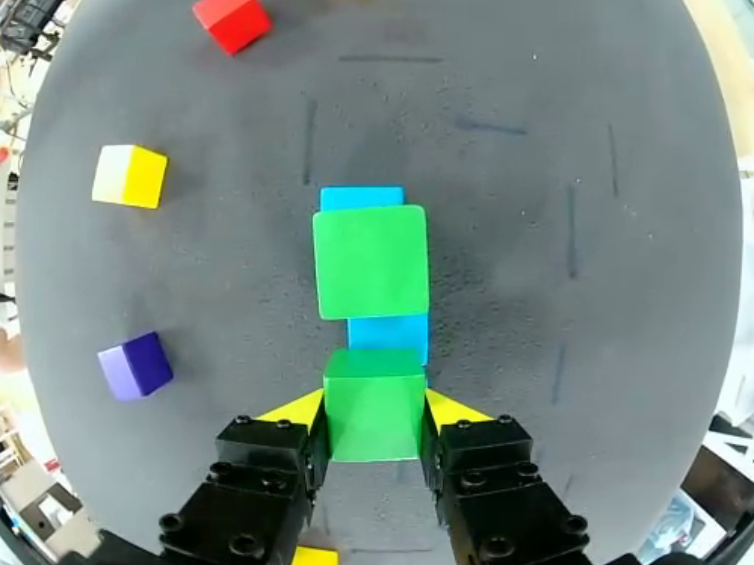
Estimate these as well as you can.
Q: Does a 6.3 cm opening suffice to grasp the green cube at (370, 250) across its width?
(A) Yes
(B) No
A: A
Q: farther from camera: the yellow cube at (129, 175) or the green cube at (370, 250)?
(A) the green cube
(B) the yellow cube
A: B
